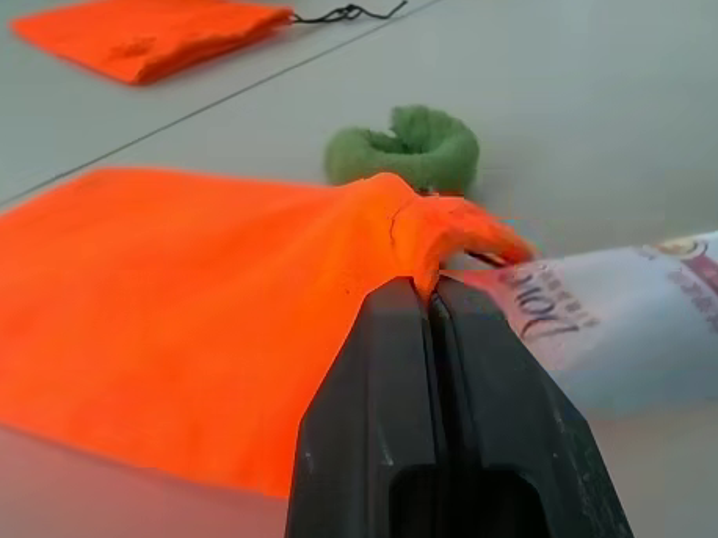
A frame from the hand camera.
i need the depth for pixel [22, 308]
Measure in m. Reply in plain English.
Pixel [22, 308] lies at roughly 0.205 m from the camera.
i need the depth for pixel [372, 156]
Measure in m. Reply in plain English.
Pixel [372, 156] lies at roughly 0.263 m from the camera.
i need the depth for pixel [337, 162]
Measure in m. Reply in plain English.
Pixel [337, 162] lies at roughly 0.269 m from the camera.
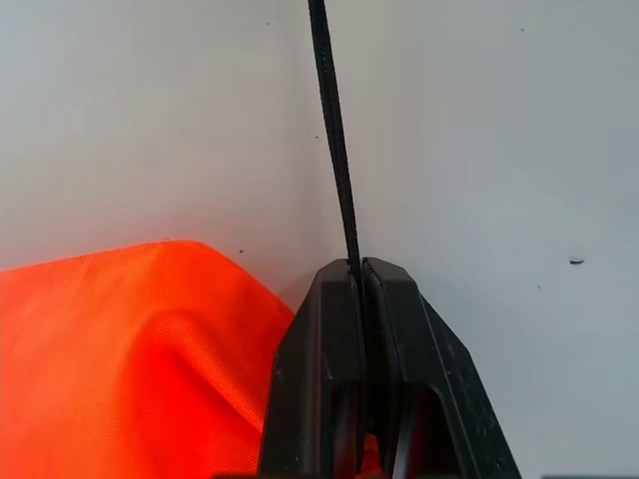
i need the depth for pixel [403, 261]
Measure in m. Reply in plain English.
Pixel [403, 261] lies at roughly 0.100 m from the camera.
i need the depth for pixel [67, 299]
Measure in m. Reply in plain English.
Pixel [67, 299] lies at roughly 0.092 m from the camera.
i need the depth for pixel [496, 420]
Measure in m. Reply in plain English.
Pixel [496, 420] lies at roughly 0.058 m from the camera.
